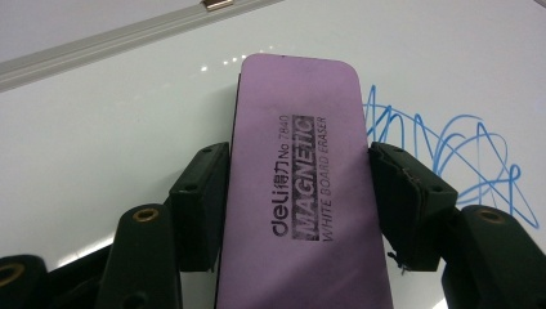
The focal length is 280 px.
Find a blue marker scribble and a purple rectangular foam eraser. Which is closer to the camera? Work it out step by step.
Blue marker scribble: at (461, 151), depth: about 14.2 cm
Purple rectangular foam eraser: at (301, 260), depth: about 7.6 cm
Compare the depths: 7.6 < 14.2
Closer: purple rectangular foam eraser
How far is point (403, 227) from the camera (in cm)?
7.3
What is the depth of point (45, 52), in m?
0.14
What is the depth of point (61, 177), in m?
0.12
